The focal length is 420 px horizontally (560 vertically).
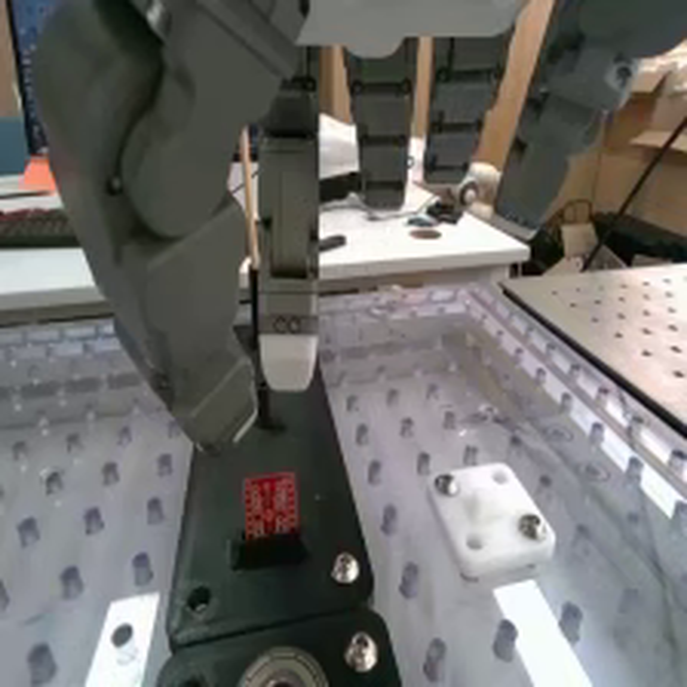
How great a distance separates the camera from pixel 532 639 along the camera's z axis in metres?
0.138

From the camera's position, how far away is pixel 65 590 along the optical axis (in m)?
0.152

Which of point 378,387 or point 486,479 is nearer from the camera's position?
point 486,479

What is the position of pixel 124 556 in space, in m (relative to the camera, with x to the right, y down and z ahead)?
(-0.088, 0.064, 0.164)

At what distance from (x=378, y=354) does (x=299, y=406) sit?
0.083 metres

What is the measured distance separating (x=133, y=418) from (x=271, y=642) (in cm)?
14.7

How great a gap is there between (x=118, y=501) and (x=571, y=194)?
10.851 feet

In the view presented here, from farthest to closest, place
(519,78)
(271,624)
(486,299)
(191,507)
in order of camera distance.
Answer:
1. (519,78)
2. (486,299)
3. (191,507)
4. (271,624)

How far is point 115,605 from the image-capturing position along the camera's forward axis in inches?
5.85

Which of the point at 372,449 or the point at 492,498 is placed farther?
the point at 372,449

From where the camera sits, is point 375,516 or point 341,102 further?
point 341,102

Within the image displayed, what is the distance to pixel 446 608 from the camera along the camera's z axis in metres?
0.147

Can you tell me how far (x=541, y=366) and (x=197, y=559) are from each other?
0.742ft

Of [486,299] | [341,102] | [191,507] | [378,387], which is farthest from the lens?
[341,102]

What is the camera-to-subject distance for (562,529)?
17.3 centimetres

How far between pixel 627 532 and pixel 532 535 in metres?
0.047

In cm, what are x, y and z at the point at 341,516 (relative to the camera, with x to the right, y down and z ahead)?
(-0.2, 5.2, 16.7)

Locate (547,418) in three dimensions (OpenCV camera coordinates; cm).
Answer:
(11.1, 3.2, 23.2)

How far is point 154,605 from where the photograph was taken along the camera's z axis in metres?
0.149

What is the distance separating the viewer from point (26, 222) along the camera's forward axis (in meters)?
0.812

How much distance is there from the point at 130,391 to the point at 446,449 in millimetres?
189

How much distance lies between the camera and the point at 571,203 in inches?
115.04

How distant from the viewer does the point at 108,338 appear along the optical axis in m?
0.309
